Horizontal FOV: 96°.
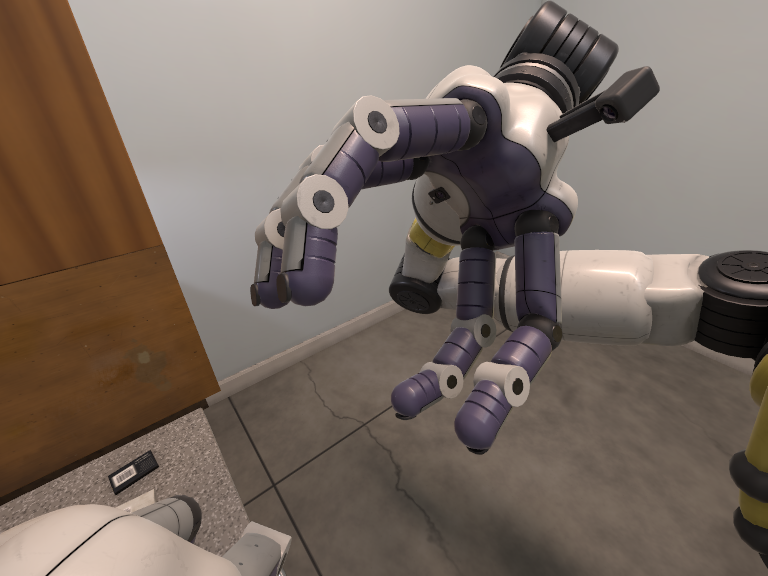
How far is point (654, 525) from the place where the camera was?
3.685ft

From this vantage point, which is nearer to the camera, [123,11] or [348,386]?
[123,11]

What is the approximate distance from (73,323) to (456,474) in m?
1.237

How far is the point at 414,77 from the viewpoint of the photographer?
59.94 inches

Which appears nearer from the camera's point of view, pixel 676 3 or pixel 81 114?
pixel 81 114

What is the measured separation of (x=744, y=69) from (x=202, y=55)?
1.977m

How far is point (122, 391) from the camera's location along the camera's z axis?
53.7cm

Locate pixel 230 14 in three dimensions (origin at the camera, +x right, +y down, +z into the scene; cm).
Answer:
(-45.9, -81.9, 103.8)

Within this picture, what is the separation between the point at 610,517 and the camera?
1145 mm

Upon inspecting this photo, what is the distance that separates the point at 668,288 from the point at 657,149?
1.595 meters

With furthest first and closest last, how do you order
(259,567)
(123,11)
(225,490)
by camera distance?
(123,11)
(225,490)
(259,567)

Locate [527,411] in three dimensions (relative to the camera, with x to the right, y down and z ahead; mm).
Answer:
(621, 534, 1500)

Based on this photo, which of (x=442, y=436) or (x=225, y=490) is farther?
(x=442, y=436)

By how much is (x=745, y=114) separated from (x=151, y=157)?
7.228 feet

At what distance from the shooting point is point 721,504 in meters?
1.173

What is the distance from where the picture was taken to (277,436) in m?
1.418

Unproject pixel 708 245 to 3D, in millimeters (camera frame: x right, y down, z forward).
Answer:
(1513, -198, 1616)

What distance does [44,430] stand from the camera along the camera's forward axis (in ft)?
1.615

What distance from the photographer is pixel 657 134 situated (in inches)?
63.92

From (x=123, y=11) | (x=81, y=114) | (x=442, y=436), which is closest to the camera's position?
(x=81, y=114)

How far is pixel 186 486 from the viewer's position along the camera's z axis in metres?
0.461

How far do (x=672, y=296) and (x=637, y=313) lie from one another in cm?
4.7

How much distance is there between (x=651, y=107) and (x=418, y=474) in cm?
191.5
